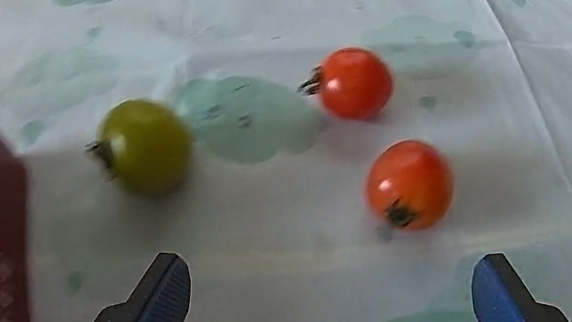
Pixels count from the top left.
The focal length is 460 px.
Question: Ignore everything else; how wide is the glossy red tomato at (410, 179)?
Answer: Best guess: 0.031 m.

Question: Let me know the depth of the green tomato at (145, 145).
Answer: Maybe 0.153 m.

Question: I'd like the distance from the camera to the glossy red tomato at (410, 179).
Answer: 0.155 m.

